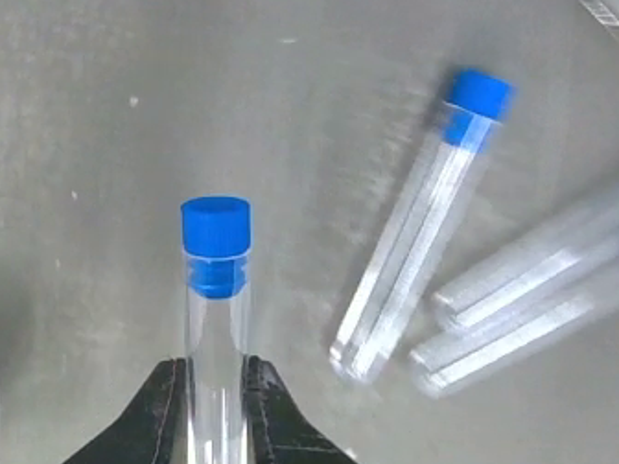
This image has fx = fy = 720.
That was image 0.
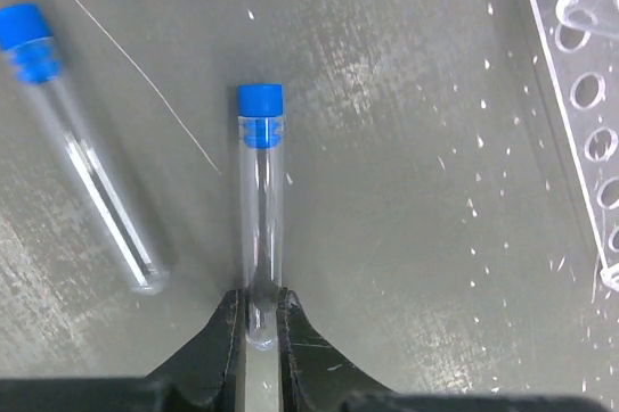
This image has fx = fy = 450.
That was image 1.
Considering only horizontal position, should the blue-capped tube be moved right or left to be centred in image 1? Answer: right
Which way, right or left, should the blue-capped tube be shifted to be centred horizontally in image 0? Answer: left
